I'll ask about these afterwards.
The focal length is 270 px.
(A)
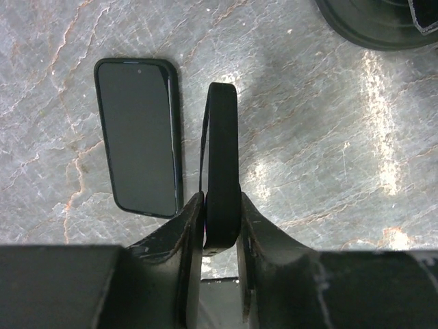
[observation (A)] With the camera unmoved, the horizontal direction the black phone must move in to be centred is right.
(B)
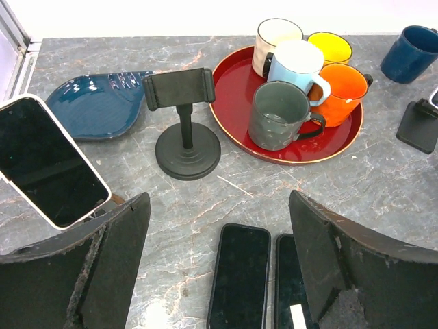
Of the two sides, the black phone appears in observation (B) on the right.
